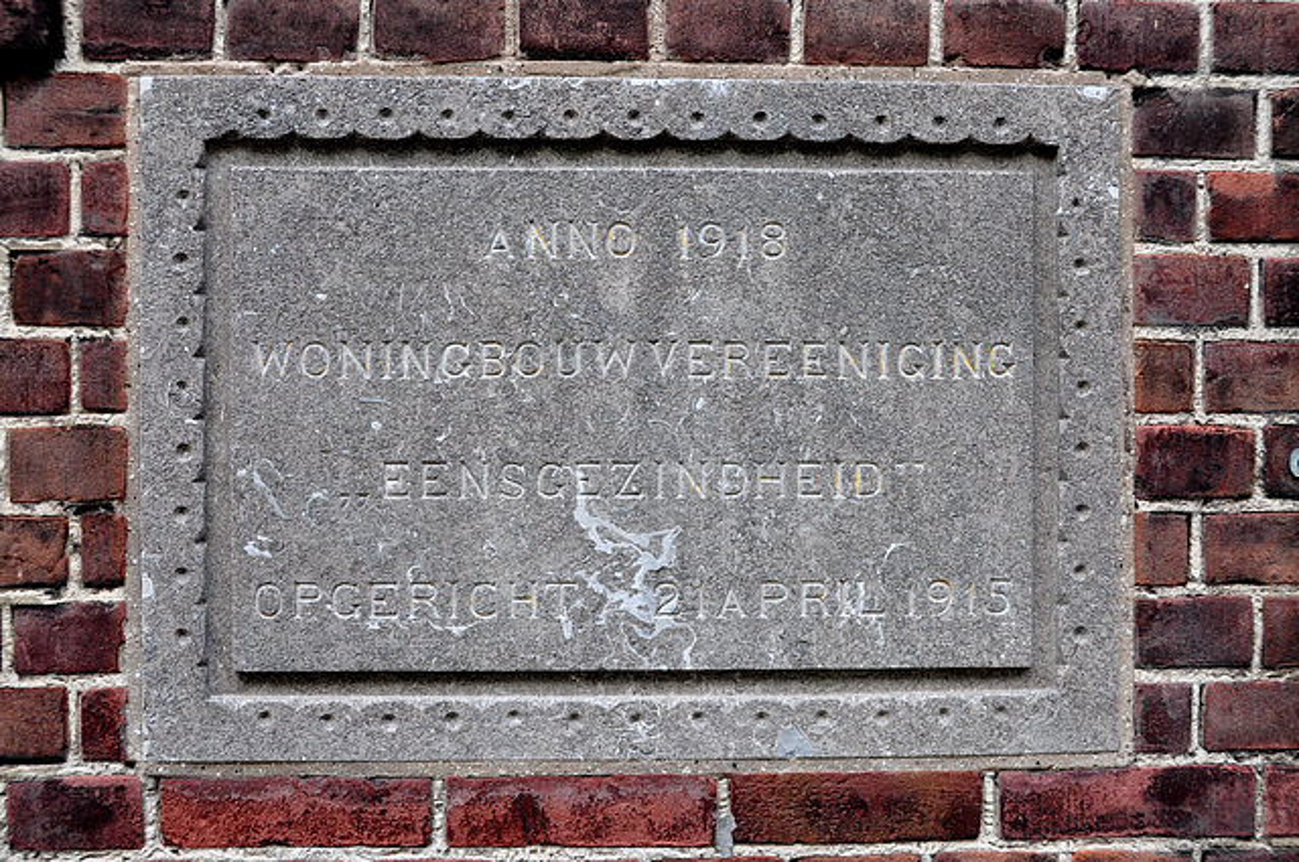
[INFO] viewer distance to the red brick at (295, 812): 105.5 centimetres
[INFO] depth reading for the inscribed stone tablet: 105.9 centimetres
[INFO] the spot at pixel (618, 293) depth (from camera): 105.8 centimetres
